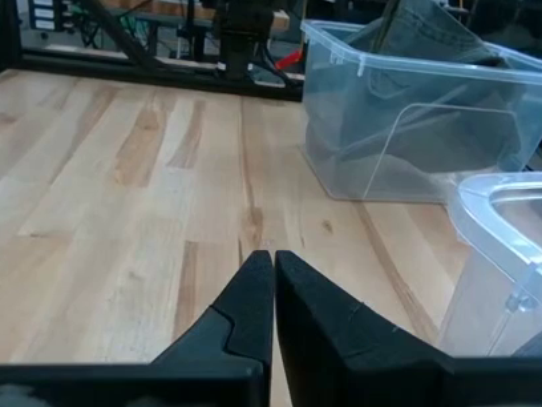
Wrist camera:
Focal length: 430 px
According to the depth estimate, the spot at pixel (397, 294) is three hundred forty-seven millimetres from the camera.
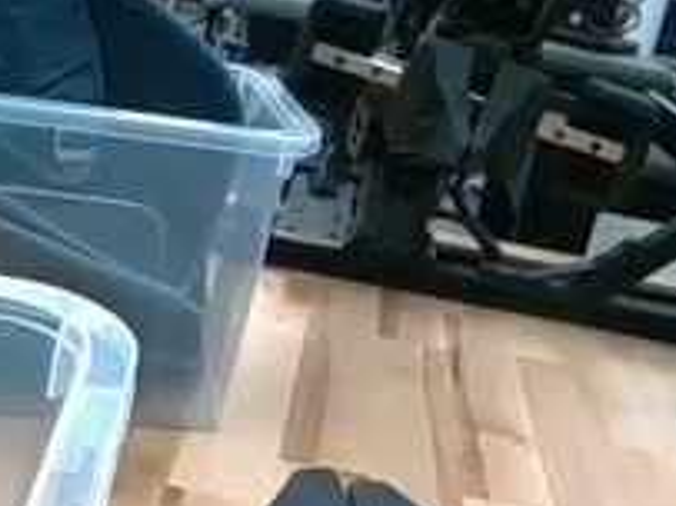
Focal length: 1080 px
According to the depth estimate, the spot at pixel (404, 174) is seven hundred seventy-two millimetres from the camera.
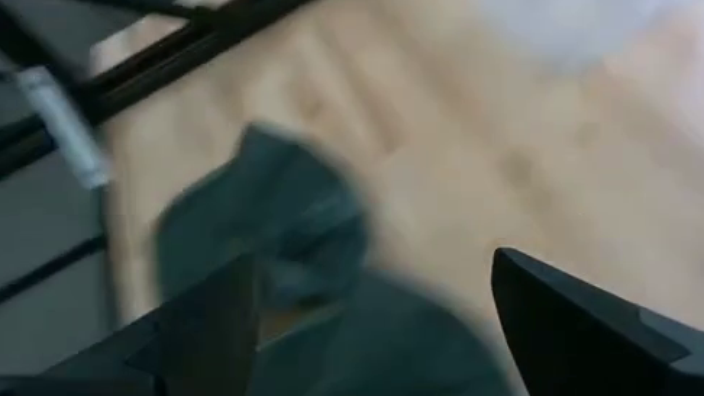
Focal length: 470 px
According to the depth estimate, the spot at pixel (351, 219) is three hundred ninety-four millimetres from the camera.
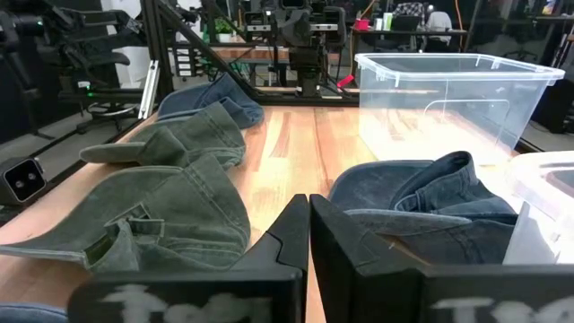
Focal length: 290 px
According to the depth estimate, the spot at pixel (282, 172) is four hundred forty-four millimetres from the camera.
